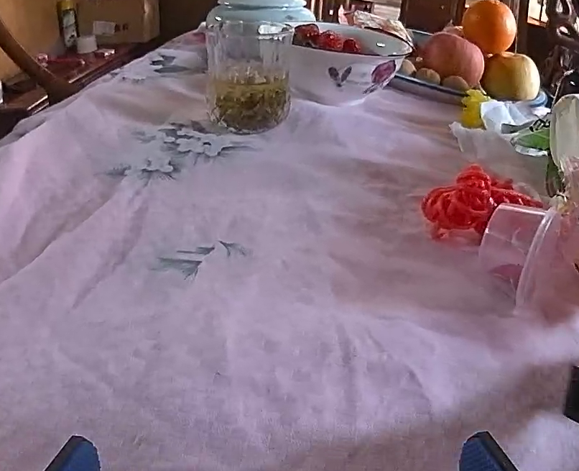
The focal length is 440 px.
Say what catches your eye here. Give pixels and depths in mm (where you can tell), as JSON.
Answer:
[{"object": "flowered bowl", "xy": [344, 63], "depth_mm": 374}, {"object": "fruit plate", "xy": [480, 56], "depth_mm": 483}, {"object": "glass jar", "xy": [248, 73]}]

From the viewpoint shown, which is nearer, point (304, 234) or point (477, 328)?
point (477, 328)

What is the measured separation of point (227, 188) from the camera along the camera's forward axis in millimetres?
281

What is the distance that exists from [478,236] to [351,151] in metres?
0.121

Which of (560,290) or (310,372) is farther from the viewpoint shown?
(560,290)

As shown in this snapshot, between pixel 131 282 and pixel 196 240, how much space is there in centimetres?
4.5

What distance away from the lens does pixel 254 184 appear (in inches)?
11.30

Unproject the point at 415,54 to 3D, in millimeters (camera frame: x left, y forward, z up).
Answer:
(-168, 551, 251)

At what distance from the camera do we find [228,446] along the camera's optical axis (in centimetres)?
14.6

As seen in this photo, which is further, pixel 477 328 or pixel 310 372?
pixel 477 328

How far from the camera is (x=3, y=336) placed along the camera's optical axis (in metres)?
0.172

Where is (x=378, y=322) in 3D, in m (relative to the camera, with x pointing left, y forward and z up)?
(-0.042, 0.200, -0.040)

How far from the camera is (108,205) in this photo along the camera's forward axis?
0.258 m

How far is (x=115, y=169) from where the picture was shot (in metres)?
0.294

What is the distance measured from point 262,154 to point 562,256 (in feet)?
0.697

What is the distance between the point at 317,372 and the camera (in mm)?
175

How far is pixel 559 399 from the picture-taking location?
171mm

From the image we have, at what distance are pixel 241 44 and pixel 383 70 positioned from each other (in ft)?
0.475
